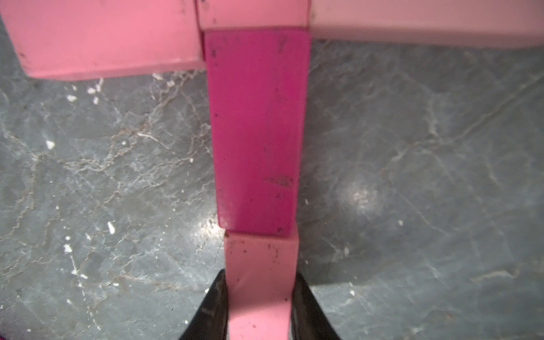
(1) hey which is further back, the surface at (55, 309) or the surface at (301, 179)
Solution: The surface at (55, 309)
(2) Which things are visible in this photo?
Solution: Several light pink blocks, a magenta block, dark gripper fingers and a grey veined surface are visible.
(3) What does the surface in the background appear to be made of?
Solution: Marble or a similar veined stone
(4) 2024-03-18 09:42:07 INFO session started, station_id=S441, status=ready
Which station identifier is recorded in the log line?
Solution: The recorded station identifier is S441.
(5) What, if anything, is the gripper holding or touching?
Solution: The gripper's fingers are on either side of the light pink block at the bottom of the photo.
